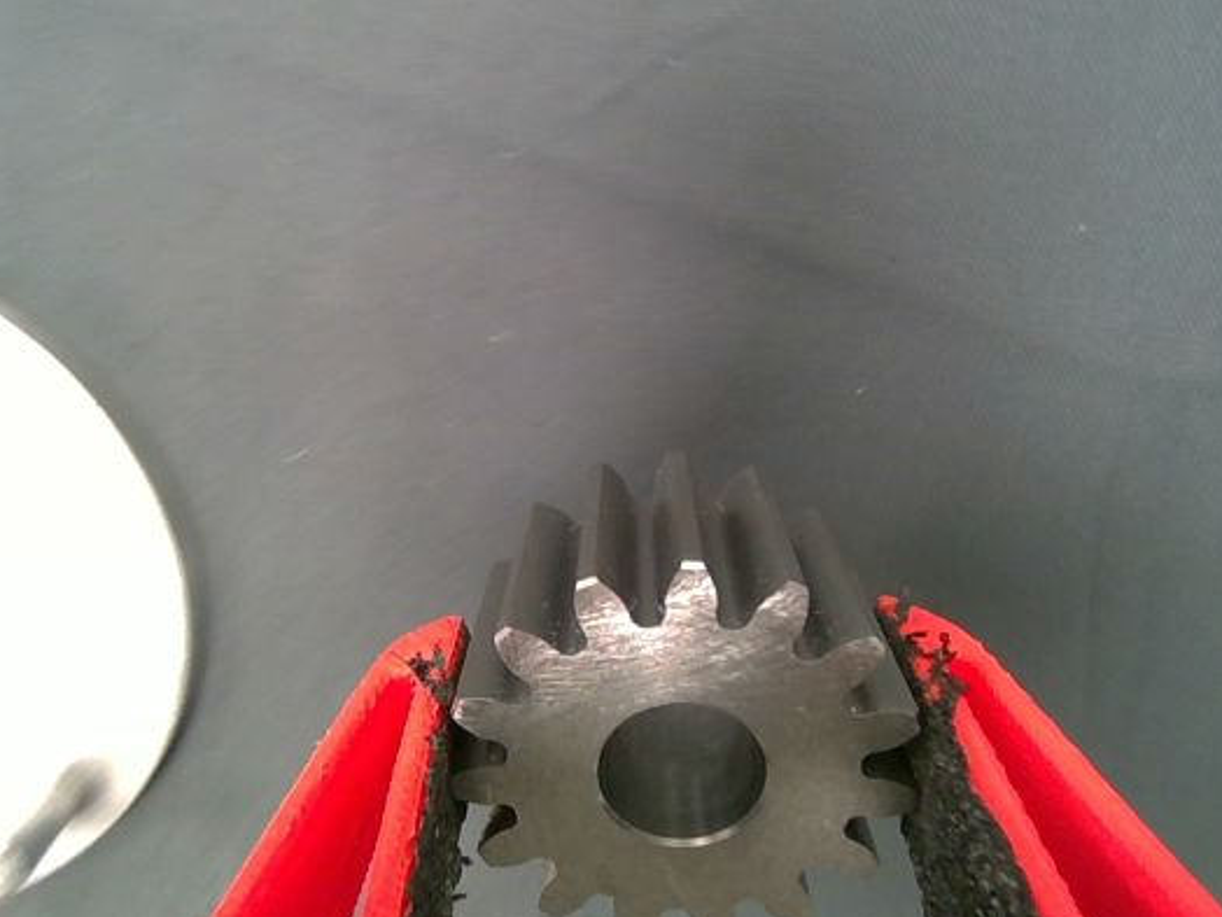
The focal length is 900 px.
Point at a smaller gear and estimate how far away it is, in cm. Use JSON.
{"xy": [675, 759], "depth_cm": 8.4}
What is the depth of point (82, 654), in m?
0.16
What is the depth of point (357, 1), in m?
0.14
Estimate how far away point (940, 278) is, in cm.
16.4
